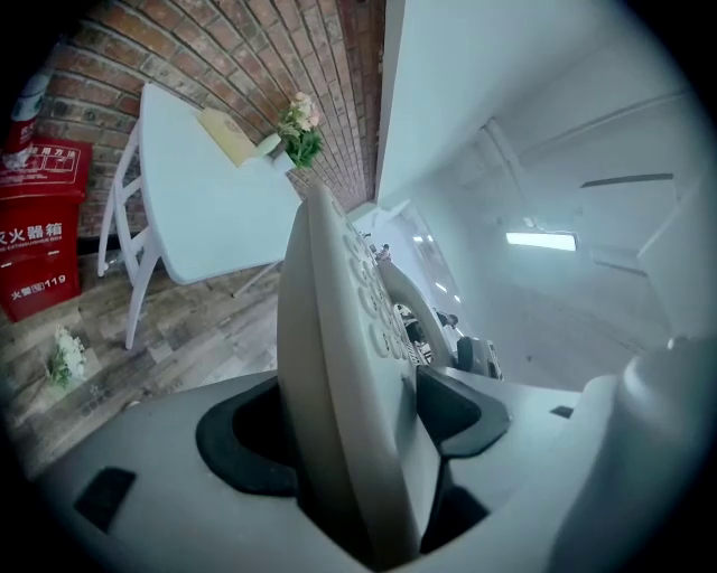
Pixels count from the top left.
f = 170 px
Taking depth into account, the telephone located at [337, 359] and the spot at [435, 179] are 3.76 metres apart.
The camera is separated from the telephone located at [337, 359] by 0.06 metres.
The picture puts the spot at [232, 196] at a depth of 0.32 metres.
